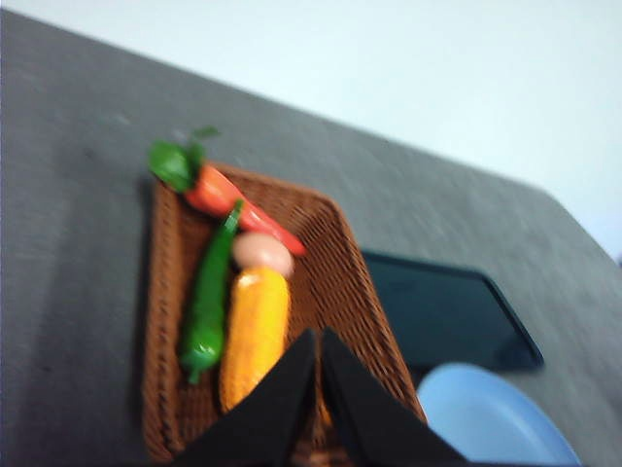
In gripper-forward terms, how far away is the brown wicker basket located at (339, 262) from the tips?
Approx. 31 cm.

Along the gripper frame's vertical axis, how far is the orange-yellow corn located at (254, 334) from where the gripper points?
The up/down offset of the orange-yellow corn located at (254, 334) from the tool axis, in the gripper frame, is 11 cm down.

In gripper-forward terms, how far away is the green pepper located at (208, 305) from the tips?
Approx. 19 cm.

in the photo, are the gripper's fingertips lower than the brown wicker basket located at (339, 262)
Yes.

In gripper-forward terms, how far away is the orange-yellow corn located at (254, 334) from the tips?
Approx. 17 cm.

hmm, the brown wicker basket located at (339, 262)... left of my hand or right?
right

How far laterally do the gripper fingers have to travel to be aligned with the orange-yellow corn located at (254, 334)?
My estimate is 5 cm to the left.

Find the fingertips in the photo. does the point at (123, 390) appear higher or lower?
In the photo, the point at (123, 390) appears lower than the fingertips.

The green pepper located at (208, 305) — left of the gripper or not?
Yes.

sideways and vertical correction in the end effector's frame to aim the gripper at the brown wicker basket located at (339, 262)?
Shift 2 cm to the right and 11 cm down.

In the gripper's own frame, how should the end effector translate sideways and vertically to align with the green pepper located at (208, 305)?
In the gripper's frame, pointing the fingers straight at the green pepper located at (208, 305) calls for a shift of 9 cm to the left and 10 cm down.

